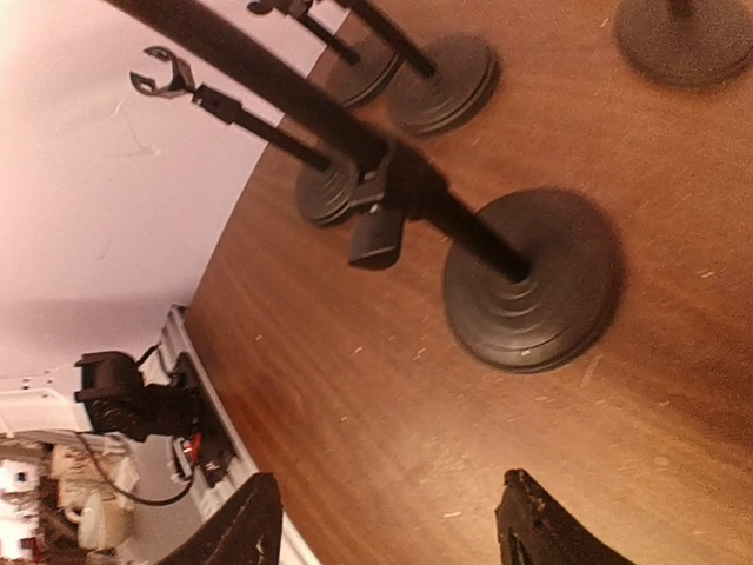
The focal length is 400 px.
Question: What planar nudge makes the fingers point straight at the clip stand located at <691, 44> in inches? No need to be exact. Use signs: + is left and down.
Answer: [-8, -6]

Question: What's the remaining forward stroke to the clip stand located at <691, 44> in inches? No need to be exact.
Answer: 6

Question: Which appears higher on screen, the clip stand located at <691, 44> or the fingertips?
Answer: the clip stand located at <691, 44>

